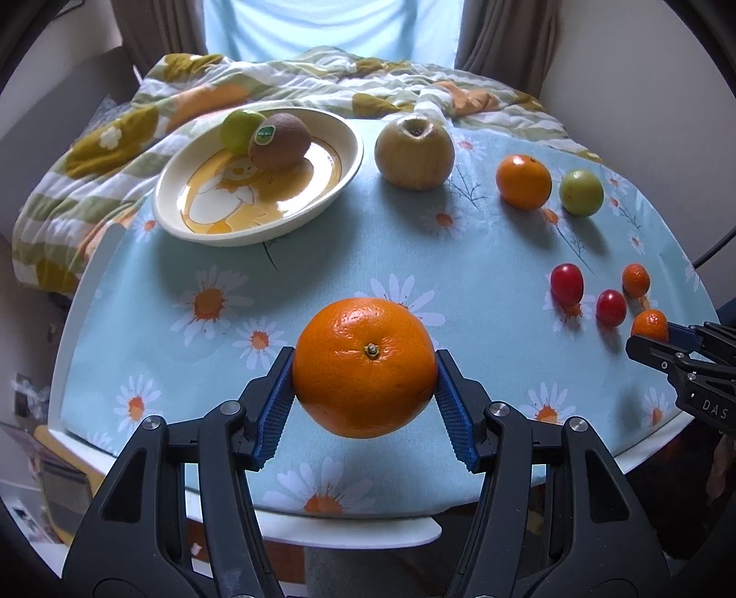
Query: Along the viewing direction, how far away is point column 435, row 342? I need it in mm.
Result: About 177 millimeters.
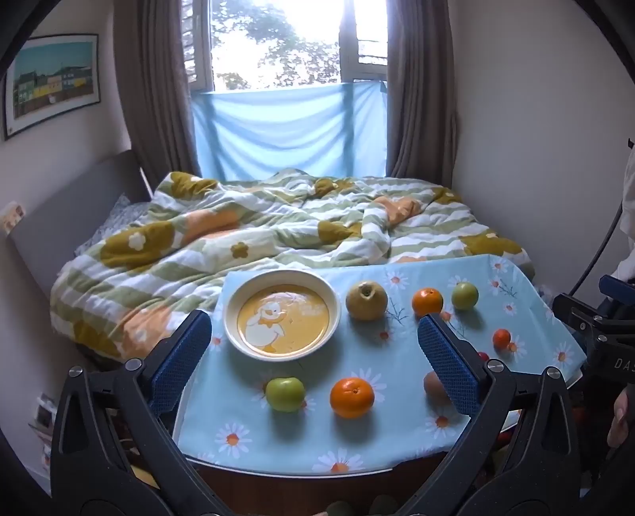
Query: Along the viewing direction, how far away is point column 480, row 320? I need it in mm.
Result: About 371 millimeters.
